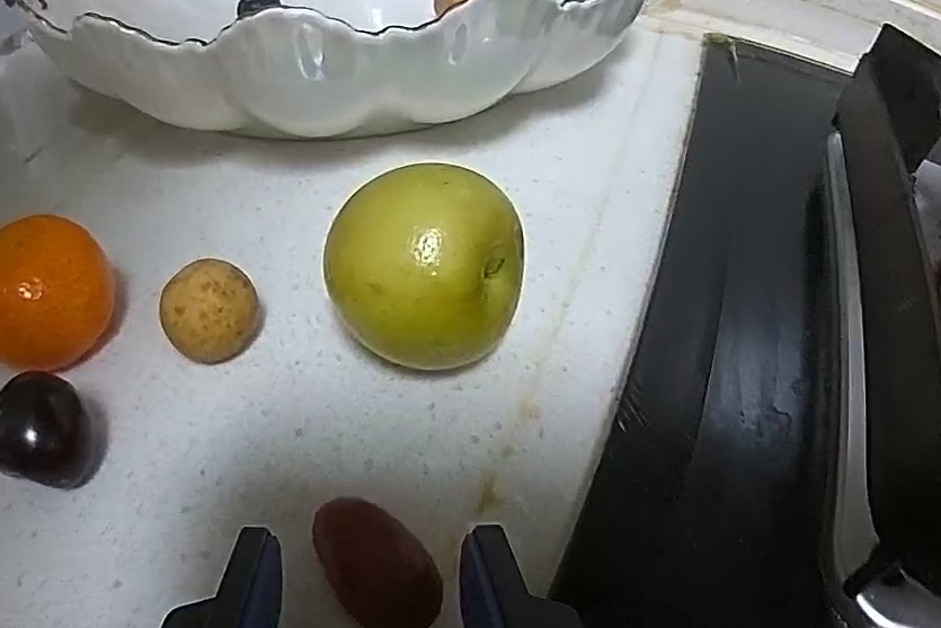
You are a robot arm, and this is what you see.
Q1. What would you say the width of the green fruit at [425, 251] is? Report lengths in cm. Round it.
A1. About 5 centimeters

Q2. Tell me the distance from the camera to the white scalloped bowl. Report lengths in cm. Round it.
A2. About 18 centimeters

Q3. Camera distance of the small yellow fruit at [205, 302]? Report lengths in cm. Round it.
A3. About 17 centimeters

